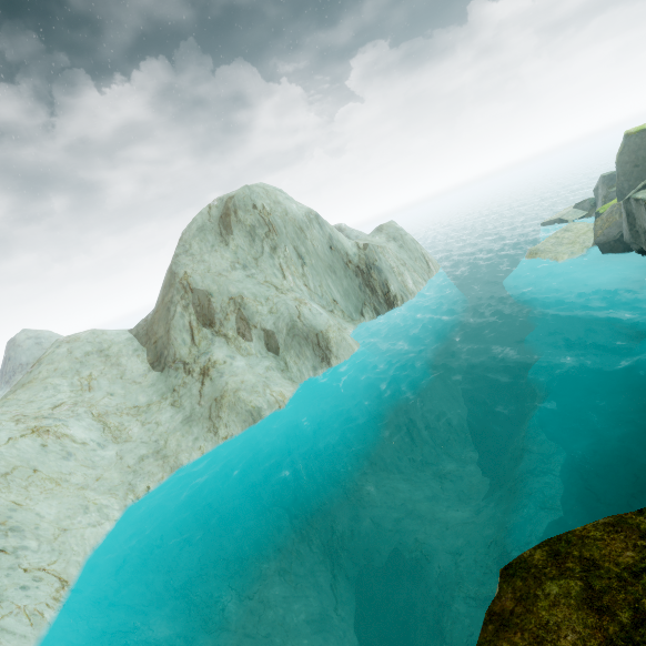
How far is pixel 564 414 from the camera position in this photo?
16.3 metres

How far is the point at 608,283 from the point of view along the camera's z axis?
20.8 m

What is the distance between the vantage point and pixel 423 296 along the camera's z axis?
102ft

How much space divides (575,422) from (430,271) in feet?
69.6

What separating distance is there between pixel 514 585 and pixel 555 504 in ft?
39.9

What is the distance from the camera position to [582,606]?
2703mm

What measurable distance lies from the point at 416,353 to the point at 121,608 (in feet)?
71.4

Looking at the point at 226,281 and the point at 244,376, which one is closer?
the point at 244,376

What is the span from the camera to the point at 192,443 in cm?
1825

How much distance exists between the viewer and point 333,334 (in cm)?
2314

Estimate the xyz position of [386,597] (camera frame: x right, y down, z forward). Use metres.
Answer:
(2.72, 11.63, 15.31)

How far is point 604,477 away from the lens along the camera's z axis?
41.8 feet

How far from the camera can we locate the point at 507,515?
13570 mm

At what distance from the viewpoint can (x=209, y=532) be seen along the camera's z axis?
16424 millimetres

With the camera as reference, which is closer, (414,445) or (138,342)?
(414,445)

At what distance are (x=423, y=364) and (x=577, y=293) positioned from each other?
11.1m

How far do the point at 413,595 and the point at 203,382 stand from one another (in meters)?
14.3

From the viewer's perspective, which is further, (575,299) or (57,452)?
(575,299)

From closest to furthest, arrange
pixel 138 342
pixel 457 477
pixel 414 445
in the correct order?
1. pixel 457 477
2. pixel 414 445
3. pixel 138 342

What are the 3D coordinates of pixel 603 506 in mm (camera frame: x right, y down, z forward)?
(9421, 6155, 11829)

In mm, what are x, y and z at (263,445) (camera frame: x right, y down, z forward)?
(-3051, 6311, 18628)

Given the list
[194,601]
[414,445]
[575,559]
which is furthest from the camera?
[414,445]

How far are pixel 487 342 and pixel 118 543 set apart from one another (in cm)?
2959
